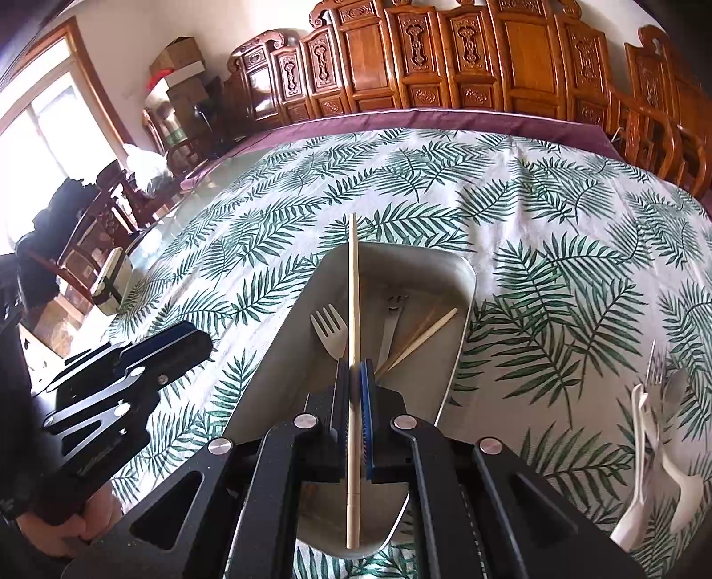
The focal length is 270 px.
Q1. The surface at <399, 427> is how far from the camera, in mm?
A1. around 77 millimetres

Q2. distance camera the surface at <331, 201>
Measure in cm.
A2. around 37.7 centimetres

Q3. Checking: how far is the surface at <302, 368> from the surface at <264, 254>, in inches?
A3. around 7.5 inches

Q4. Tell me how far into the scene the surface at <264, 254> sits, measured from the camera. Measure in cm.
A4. around 34.3 centimetres

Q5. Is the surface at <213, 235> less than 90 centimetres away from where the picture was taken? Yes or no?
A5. yes

